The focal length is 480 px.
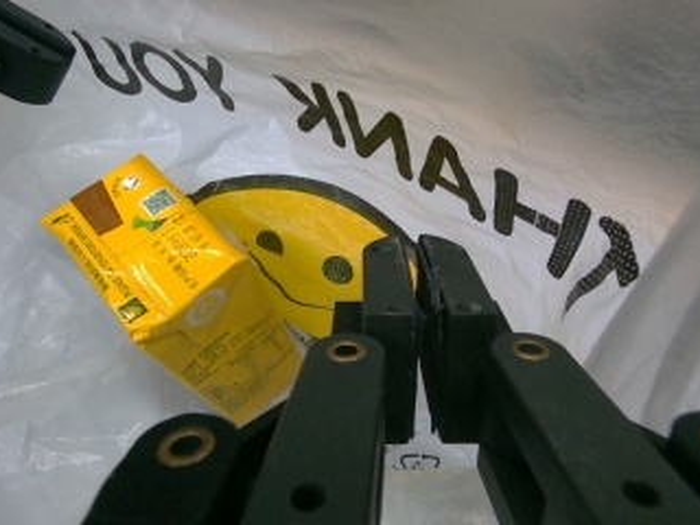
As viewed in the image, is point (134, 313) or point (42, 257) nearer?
point (134, 313)

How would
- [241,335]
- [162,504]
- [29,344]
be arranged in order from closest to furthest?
[162,504]
[241,335]
[29,344]

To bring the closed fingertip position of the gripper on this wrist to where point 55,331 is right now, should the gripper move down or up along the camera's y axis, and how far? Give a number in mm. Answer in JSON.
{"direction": "down", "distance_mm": 30}

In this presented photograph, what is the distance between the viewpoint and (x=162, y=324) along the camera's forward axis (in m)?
0.138

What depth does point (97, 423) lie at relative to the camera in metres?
0.232

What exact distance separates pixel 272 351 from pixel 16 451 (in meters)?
0.137

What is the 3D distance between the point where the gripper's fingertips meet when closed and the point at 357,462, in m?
0.063

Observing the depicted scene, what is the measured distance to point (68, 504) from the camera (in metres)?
0.214

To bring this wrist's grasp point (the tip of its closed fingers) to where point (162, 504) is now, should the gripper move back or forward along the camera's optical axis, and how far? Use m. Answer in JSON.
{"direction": "back", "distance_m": 0.062}

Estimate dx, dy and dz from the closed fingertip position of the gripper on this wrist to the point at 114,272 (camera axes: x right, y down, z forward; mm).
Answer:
(-86, -4, 33)

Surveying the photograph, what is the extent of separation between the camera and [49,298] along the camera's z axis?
0.272m

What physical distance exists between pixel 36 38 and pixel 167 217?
10.1 centimetres

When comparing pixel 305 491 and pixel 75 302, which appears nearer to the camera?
pixel 305 491

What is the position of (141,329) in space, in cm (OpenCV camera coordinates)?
(-5.8, 1.9, 13.7)

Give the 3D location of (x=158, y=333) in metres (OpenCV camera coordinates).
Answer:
(-0.054, 0.020, 0.140)

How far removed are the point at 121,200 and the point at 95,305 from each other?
13.1cm

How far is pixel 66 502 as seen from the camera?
0.215 m

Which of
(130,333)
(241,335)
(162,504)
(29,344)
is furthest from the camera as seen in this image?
(29,344)

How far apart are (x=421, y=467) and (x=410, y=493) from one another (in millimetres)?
11

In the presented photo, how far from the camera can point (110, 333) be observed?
25.7 cm

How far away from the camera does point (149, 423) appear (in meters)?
0.229

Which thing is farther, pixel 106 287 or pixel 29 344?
pixel 29 344

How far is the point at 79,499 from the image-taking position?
0.214 m

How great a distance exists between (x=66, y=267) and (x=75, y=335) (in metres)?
0.046

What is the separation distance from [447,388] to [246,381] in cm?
13.2

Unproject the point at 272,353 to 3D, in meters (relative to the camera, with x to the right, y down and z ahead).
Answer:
(-0.031, 0.037, 0.195)

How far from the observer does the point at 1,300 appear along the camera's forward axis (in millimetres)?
275
